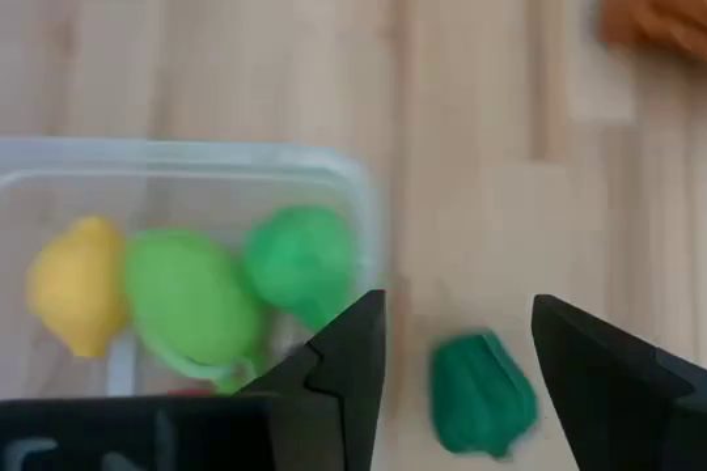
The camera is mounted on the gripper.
Which answer, right or left, is the mistaken side of the gripper where the yellow toy lemon sits in the camera view?
Answer: Right
If a wipe transition reveals the image starting from the right edge, is the gripper revealed after or before the yellow toy lemon?
Answer: Before
